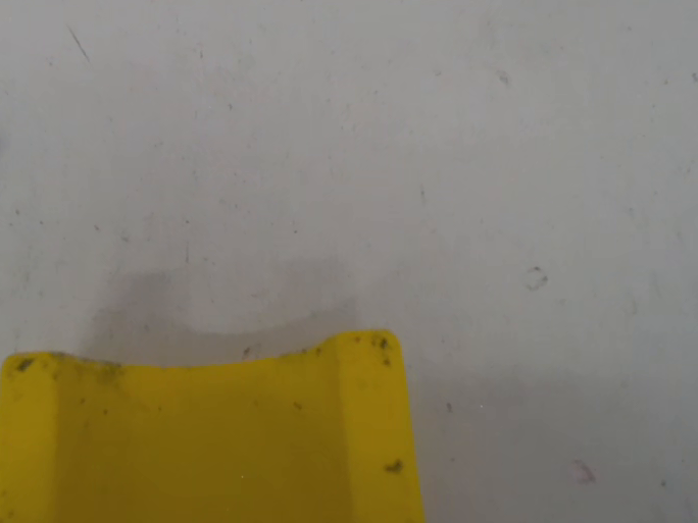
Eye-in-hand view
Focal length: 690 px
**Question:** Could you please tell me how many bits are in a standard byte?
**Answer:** Eight bits

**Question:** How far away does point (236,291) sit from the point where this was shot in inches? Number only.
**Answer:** 5.1

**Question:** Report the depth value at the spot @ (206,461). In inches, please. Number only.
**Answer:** 3.9

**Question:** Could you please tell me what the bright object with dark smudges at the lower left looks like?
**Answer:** A yellow scoop-like piece, possibly part of the gripper

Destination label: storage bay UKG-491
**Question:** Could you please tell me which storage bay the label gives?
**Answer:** UKG-491

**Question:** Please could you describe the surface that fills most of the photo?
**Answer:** It is a plain, pale grey surface with small scuffs and marks.

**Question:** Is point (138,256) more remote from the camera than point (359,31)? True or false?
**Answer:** false

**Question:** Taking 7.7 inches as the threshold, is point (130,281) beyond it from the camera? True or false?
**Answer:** false

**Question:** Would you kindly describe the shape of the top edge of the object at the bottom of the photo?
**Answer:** It dips in a gentle curve between two raised, rounded corners.

